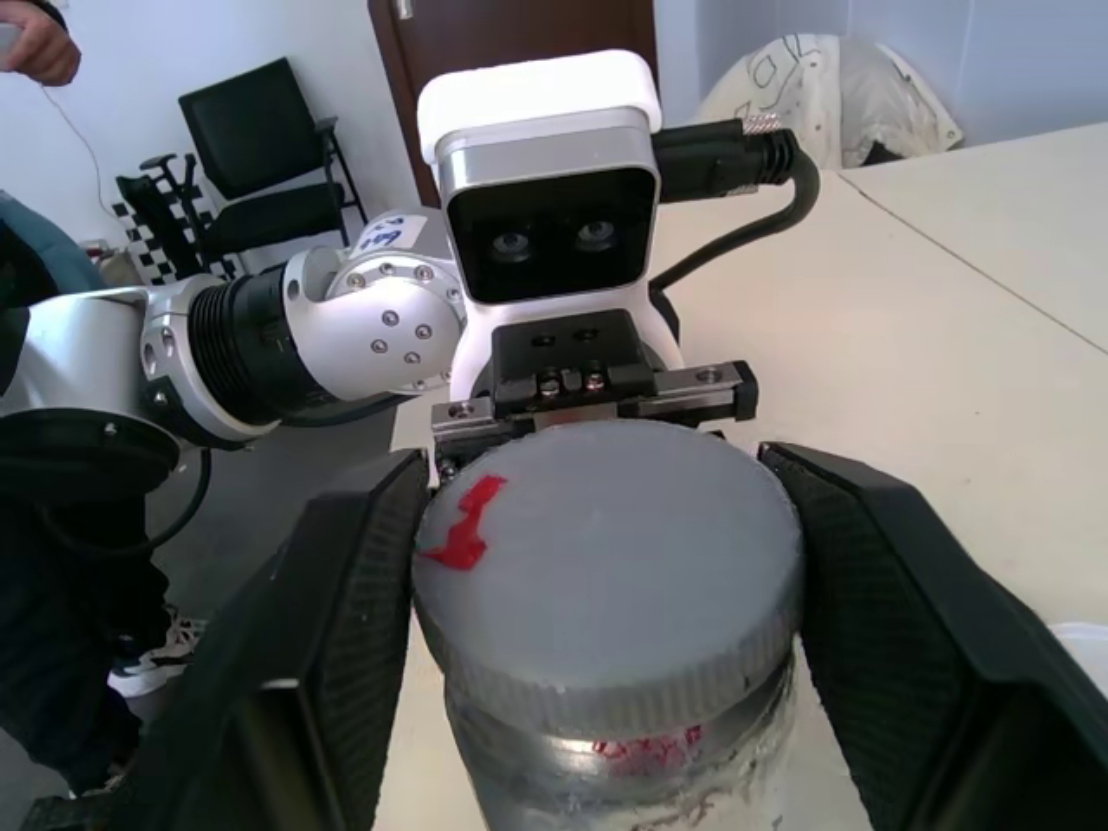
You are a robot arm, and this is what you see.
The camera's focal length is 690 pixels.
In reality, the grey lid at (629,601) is 4.5 centimetres wide.
